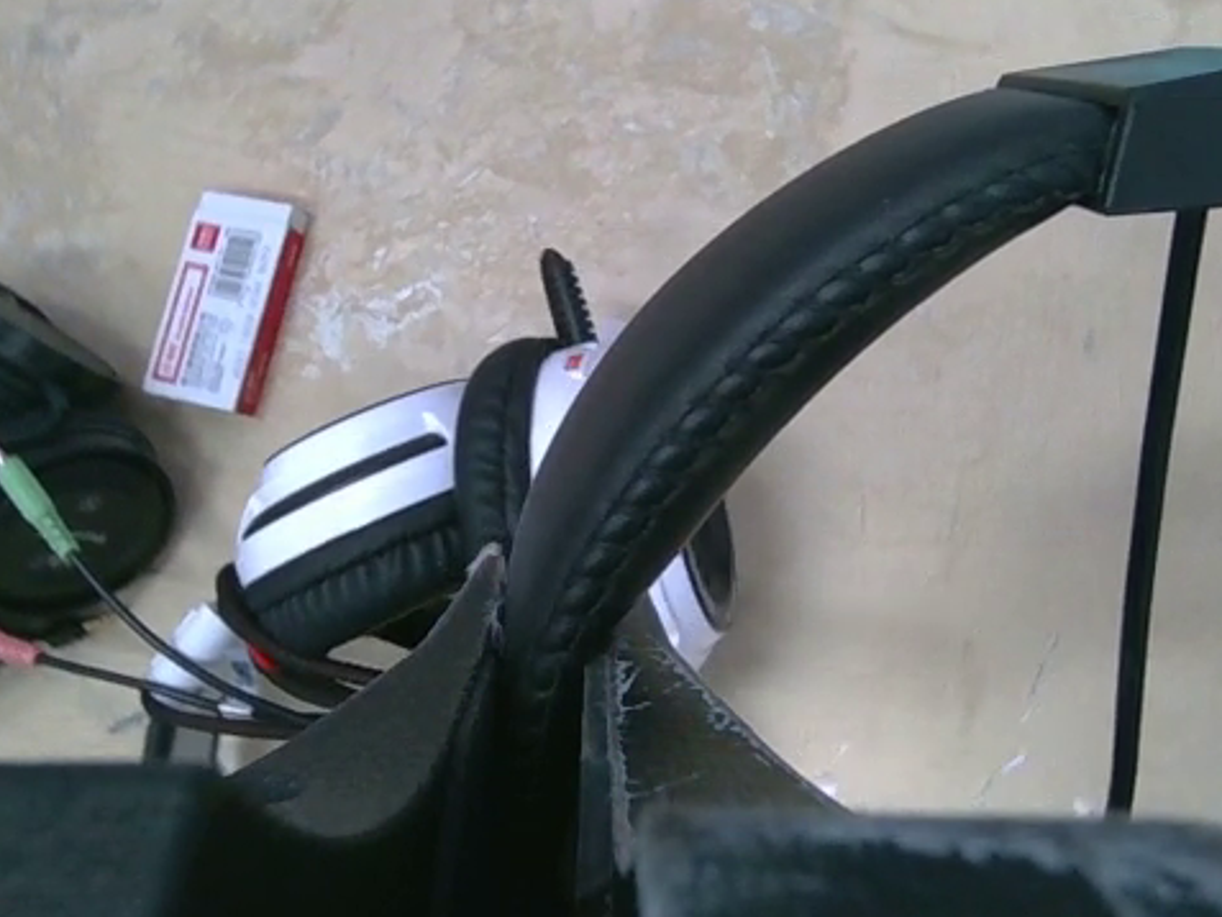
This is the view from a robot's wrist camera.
Sliding the white-and-black headphones over to the small red-and-white box at (226, 295) would move it in the image in this vertical direction: up.
In order to be centred horizontally, the small red-and-white box at (226, 295) would have to be shifted to the right.
